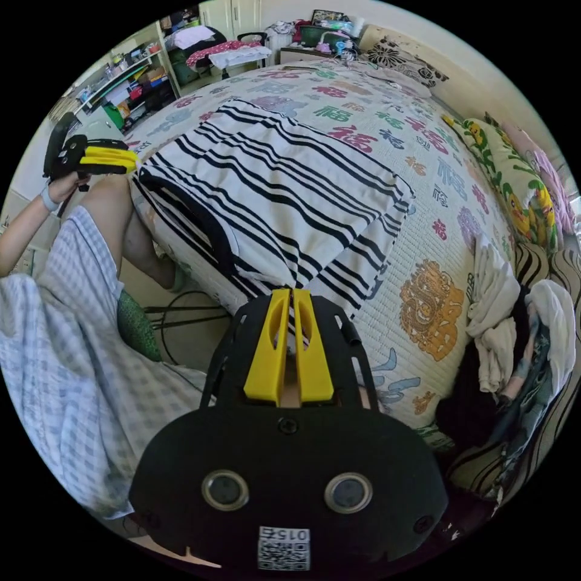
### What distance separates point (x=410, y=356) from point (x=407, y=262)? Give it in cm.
roughly 14.8 centimetres

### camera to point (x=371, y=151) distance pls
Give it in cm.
Depth: 25.3 centimetres.

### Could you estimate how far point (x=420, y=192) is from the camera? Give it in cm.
Estimated at 25.0 centimetres.

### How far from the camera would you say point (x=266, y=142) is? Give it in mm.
It's about 226 millimetres away.

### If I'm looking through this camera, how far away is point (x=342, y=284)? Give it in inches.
Close to 8.6 inches.

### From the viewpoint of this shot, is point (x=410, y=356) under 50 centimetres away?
yes

